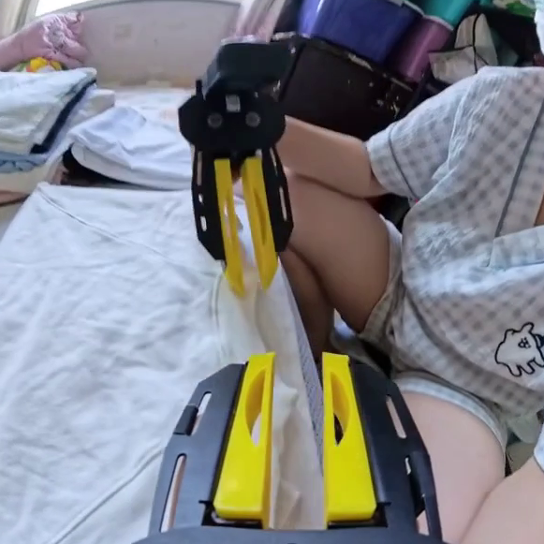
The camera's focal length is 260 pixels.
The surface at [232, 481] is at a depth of 55 millimeters.
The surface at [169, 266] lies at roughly 257 millimeters from the camera.
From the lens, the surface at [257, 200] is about 205 millimeters away.
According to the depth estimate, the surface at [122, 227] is 285 millimeters from the camera.
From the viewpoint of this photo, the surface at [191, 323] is 218 millimeters away.
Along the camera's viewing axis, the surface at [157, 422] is 151 millimeters out.
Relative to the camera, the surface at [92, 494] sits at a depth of 102 millimeters.
